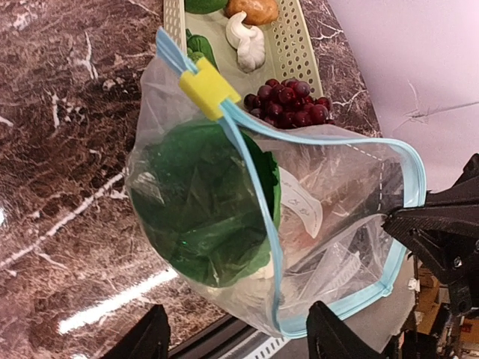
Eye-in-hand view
[request] The brown potato at pixel (263, 11) — how much sideways and how much up or down to line up? A rough figure will do. Use a full sentence.
[reply] To aim the arm at the brown potato at pixel (263, 11), jog it 2in to the right and 7in up.
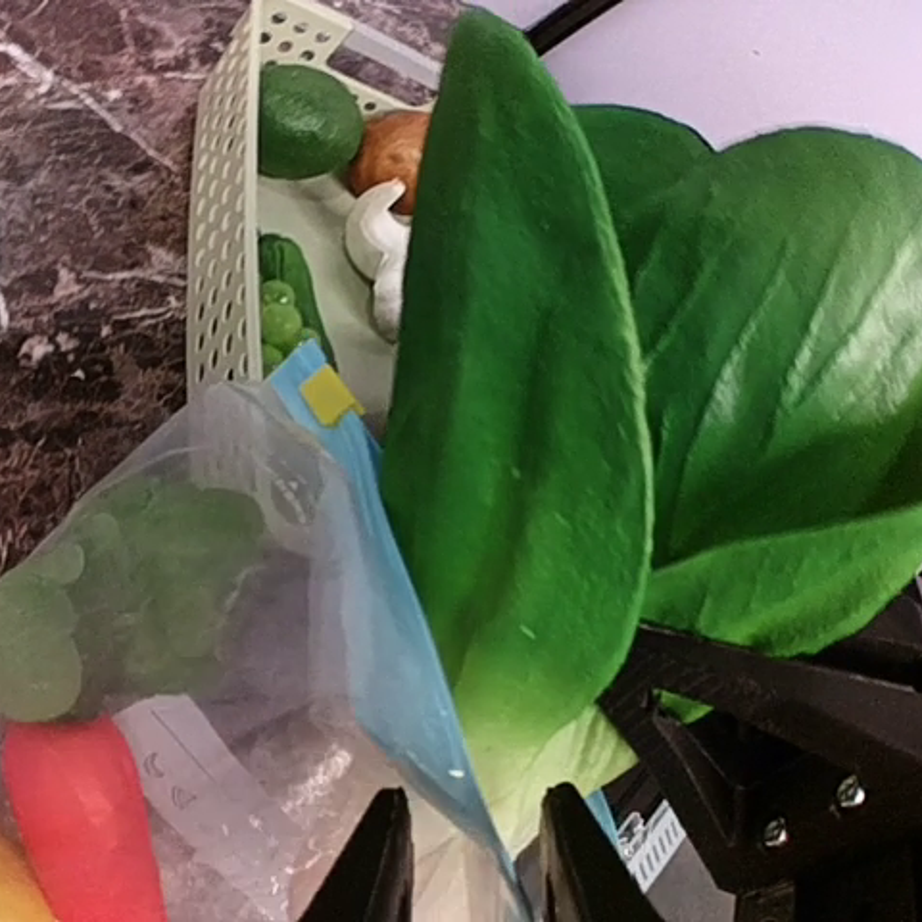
[request] The brown potato at pixel (394, 135) — how much sideways and how much up or down to line up? A rough figure will do. Use a full sentence.
[reply] To aim the arm at the brown potato at pixel (394, 135), jog it 2in to the left and 5in up.
